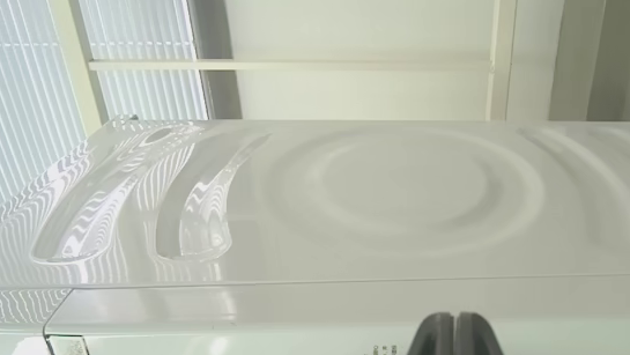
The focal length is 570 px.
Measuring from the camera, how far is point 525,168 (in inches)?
24.82

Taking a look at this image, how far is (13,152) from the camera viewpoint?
64.86 inches

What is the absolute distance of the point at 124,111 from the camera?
152.6 cm

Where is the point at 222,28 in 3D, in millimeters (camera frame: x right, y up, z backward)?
(-206, 335, -1460)

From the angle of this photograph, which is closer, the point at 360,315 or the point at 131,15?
the point at 360,315

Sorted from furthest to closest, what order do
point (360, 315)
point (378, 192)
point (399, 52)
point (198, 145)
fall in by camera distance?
point (399, 52) → point (198, 145) → point (378, 192) → point (360, 315)

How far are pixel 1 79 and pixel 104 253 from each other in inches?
48.70

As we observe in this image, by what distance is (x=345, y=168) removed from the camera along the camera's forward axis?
0.652m

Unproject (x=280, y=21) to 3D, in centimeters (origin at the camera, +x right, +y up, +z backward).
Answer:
(-7.5, 35.2, -143.3)

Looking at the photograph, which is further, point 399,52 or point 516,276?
point 399,52

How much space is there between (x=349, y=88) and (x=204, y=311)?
111.9cm

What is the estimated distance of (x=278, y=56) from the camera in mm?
1466

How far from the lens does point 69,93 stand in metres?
1.574

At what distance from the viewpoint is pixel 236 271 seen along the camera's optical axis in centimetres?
45.5

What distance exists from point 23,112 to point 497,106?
1.166 m

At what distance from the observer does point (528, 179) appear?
1.958 ft

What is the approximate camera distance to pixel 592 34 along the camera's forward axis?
1.151 metres

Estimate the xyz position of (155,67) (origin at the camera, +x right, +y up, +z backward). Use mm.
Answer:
(-362, 244, -1482)

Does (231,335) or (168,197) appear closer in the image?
(231,335)

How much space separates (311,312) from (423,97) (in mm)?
1129

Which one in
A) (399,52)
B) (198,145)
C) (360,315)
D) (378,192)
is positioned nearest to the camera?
(360,315)

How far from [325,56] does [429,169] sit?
0.863 metres

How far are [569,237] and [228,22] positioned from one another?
113.8 cm
